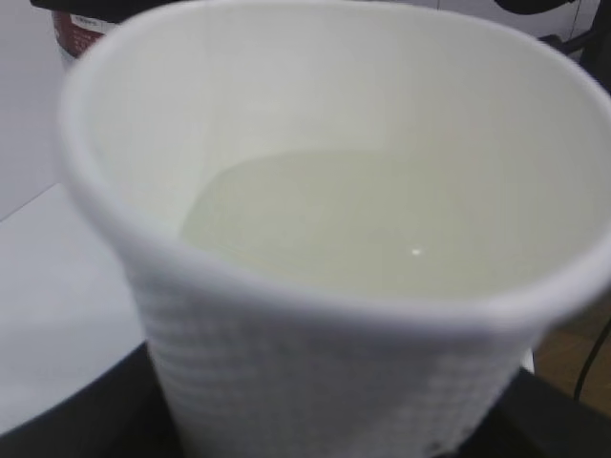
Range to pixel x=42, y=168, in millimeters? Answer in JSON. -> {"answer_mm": 619}
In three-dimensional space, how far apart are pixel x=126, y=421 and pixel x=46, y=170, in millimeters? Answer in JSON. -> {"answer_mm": 649}
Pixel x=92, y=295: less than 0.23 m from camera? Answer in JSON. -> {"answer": false}
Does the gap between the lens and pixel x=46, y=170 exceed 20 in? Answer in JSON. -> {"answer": true}
